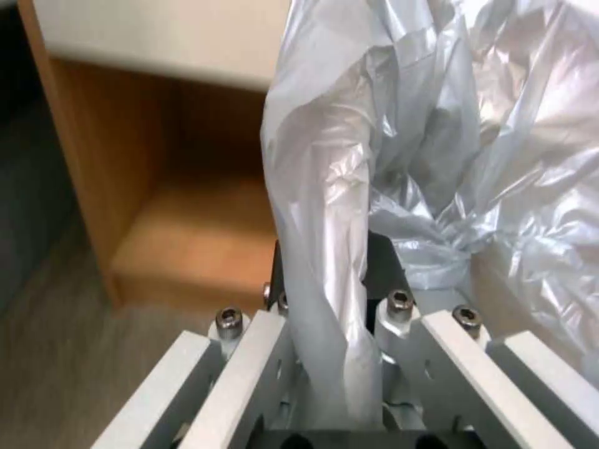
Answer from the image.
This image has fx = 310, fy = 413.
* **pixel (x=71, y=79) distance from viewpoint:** 30.0 centimetres.
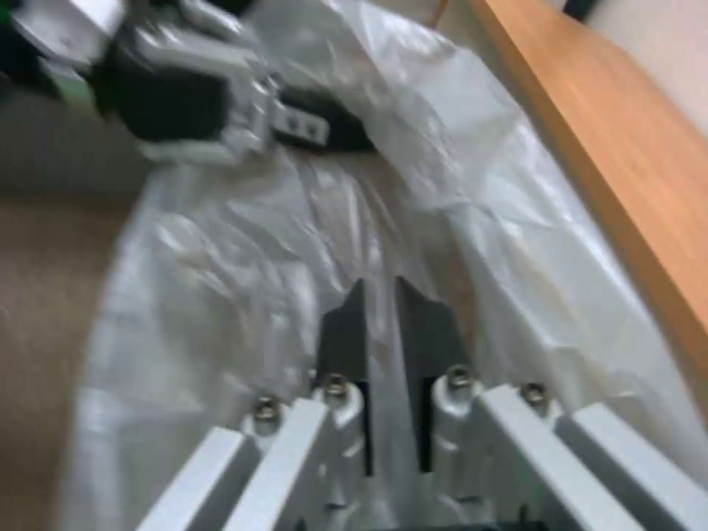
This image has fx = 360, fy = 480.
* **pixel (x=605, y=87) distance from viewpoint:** 32.0 centimetres.
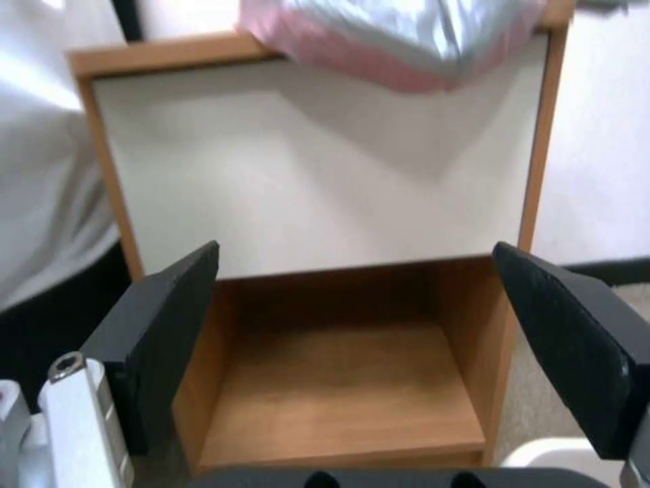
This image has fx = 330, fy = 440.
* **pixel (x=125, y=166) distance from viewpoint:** 28.1 centimetres.
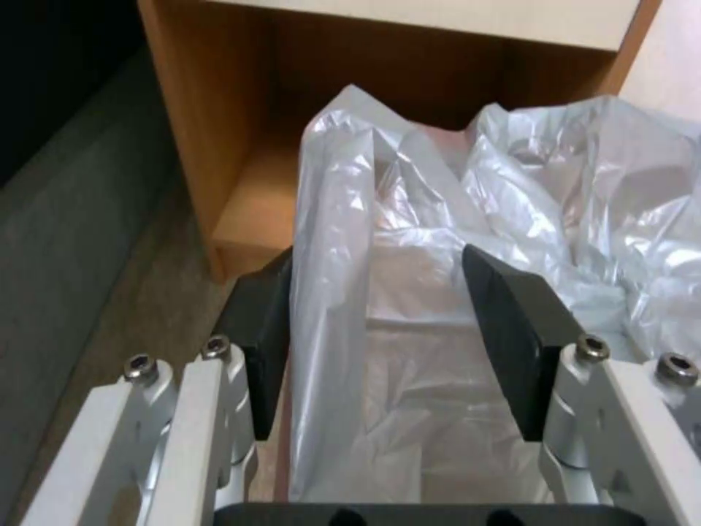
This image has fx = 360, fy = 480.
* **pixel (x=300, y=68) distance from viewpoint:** 61.2 centimetres.
